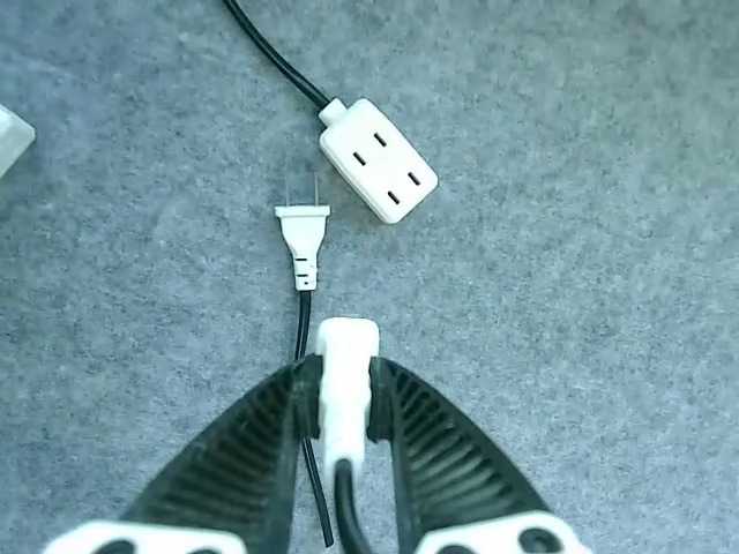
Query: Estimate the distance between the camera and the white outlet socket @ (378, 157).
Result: 222 millimeters.
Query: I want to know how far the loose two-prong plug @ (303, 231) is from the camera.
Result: 231 millimeters.
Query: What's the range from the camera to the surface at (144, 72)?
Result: 219 millimeters.
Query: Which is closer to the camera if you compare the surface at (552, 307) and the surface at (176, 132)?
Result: The surface at (176, 132).
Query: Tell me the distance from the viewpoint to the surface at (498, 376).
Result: 271 millimeters.
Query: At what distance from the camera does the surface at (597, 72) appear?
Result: 256 millimeters.
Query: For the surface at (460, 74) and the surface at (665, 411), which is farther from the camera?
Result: The surface at (665, 411).
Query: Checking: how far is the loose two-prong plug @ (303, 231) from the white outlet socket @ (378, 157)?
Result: 46 millimeters.
